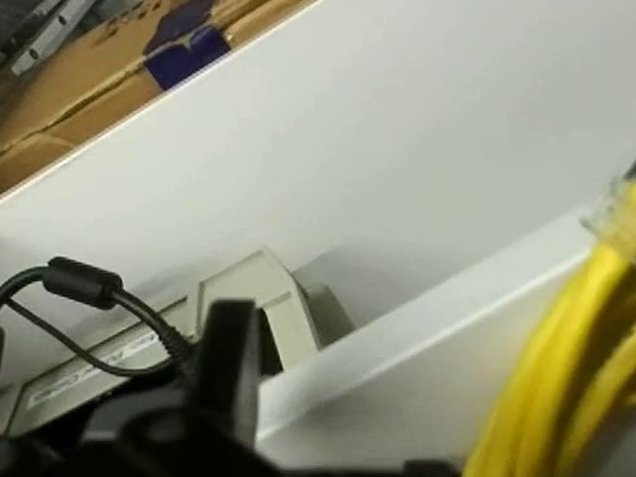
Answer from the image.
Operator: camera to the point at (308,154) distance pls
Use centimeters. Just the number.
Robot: 52.6
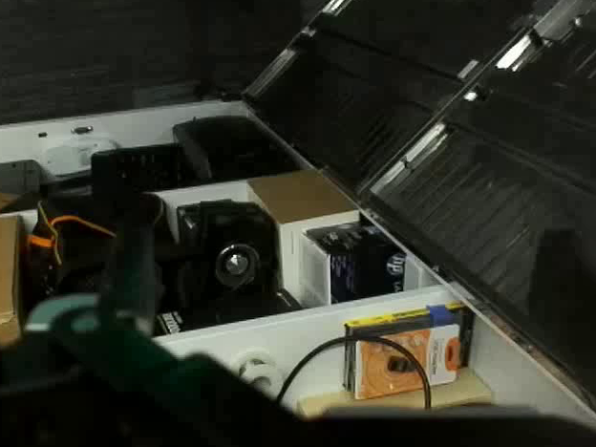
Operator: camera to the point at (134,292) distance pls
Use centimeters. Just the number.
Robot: 12.5
